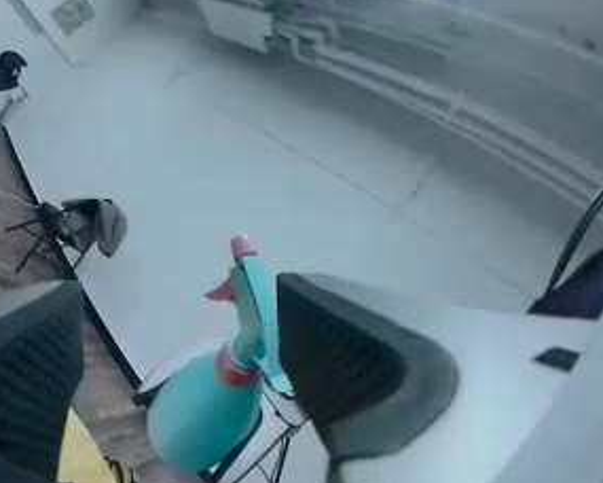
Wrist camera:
When you look at this photo, can you tell me which of the two, pixel 30,236 or pixel 204,56, is positioned farther away from the camera that took it?

pixel 204,56

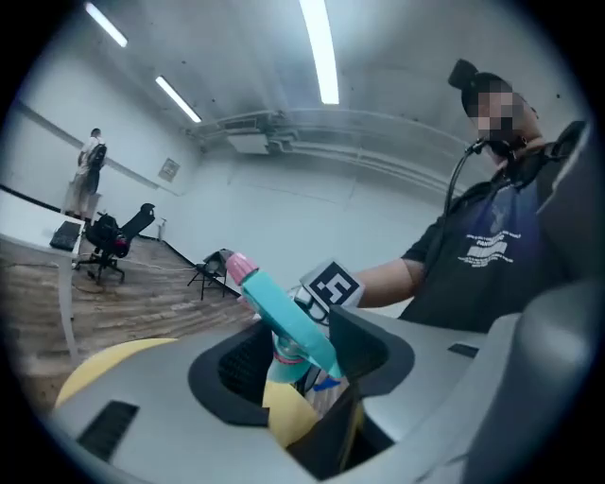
When you look at this photo, can you tell me which of the two, pixel 318,198 or pixel 221,191, is positioned farther away from the camera that took it?

pixel 221,191

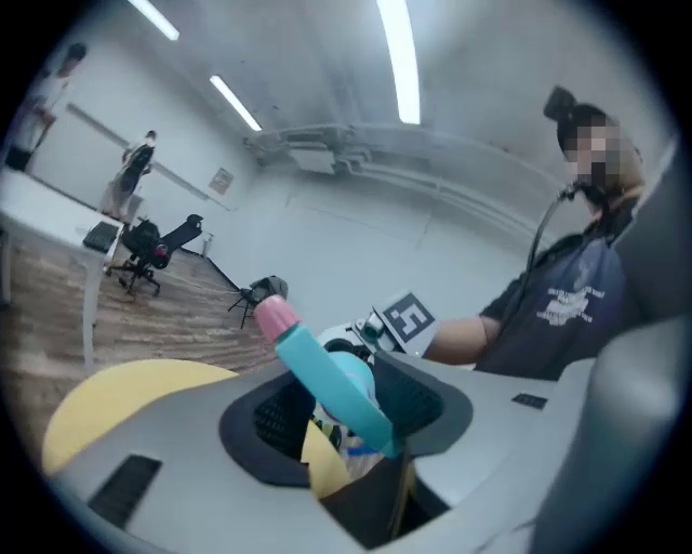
When you look at this photo, can you tell me which of the two, pixel 305,272 or pixel 265,295, is positioned farther away from the camera that took it?

pixel 305,272

